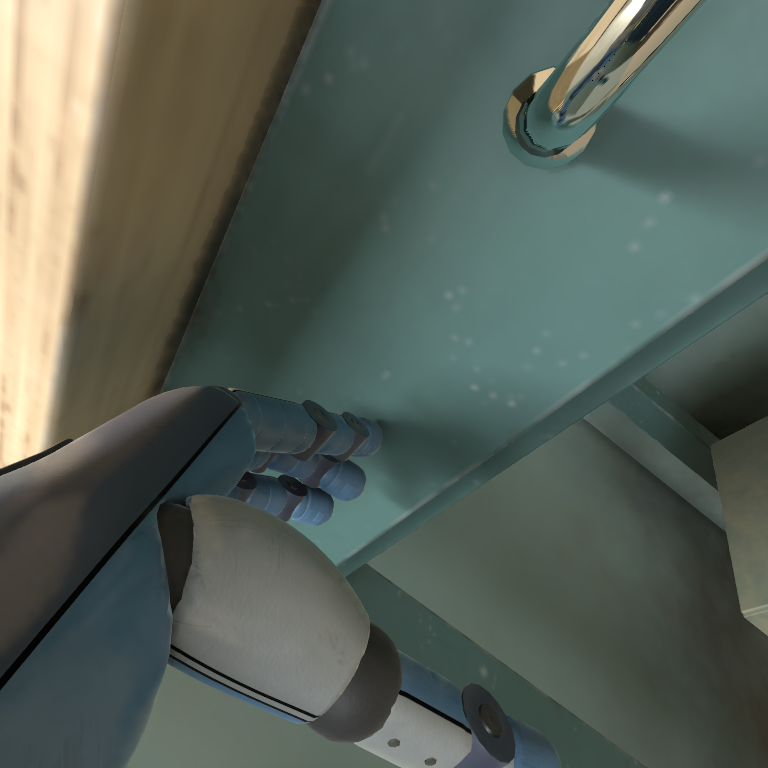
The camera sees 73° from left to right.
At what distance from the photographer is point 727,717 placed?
637mm

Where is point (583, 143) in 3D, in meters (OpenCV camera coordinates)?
(0.044, -0.054, 0.115)

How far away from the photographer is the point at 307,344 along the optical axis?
0.183 meters

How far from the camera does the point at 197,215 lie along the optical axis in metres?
0.154

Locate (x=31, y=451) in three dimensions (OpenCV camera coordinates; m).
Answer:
(-0.123, 0.024, 0.181)

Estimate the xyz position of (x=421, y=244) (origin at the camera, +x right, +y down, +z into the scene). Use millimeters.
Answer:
(11, -39, 146)

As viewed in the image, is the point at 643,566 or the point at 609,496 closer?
the point at 643,566

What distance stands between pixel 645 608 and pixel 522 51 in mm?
737

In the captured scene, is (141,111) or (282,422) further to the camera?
(282,422)

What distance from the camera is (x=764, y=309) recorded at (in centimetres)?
67.3

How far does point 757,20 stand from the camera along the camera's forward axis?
0.097 meters

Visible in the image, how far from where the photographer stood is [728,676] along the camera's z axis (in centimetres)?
68.2

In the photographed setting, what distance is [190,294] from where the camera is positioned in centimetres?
19.5

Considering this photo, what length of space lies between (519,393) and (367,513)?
0.320 ft

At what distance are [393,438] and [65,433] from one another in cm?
11.5

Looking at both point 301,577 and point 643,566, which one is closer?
point 301,577

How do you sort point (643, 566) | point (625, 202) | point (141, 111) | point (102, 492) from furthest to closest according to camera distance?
1. point (643, 566)
2. point (625, 202)
3. point (141, 111)
4. point (102, 492)

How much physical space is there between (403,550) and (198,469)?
46.9 centimetres

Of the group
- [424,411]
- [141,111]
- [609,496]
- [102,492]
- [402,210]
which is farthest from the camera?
[609,496]

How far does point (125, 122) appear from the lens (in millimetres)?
98

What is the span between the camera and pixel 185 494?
84 millimetres

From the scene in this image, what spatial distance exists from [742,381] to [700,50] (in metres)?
0.780

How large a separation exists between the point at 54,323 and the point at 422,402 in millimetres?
111
